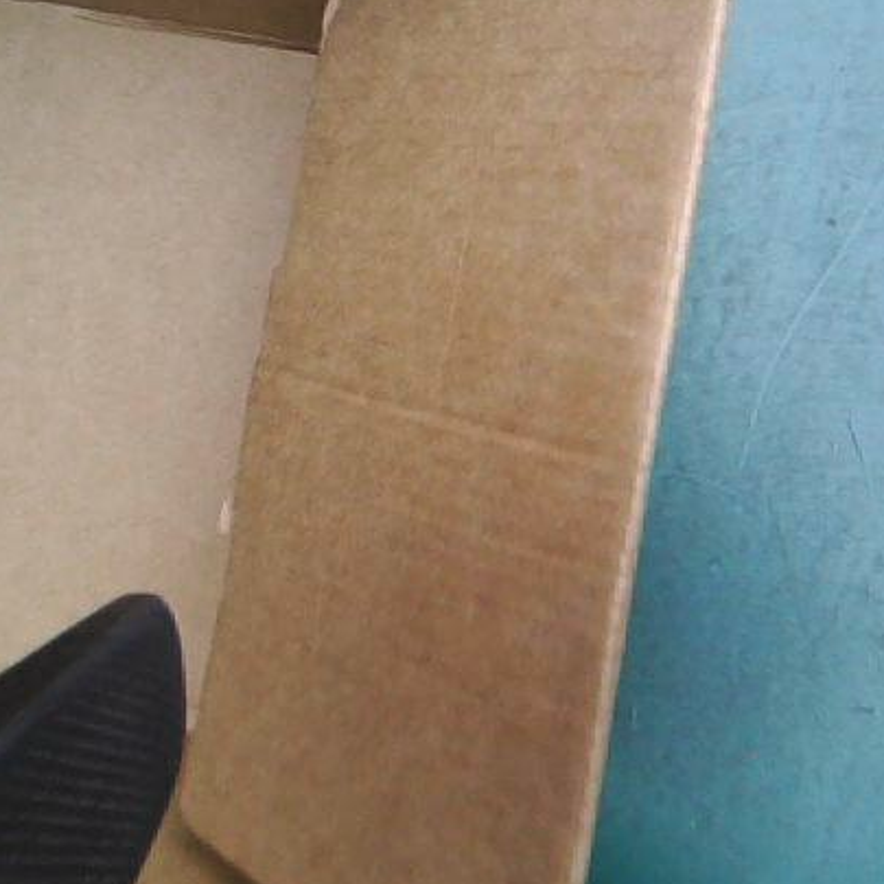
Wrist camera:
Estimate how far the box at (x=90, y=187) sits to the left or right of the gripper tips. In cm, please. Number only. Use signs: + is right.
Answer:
-12.4
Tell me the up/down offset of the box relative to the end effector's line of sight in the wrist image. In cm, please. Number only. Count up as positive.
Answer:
2.2
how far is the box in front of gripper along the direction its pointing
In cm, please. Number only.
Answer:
18.9
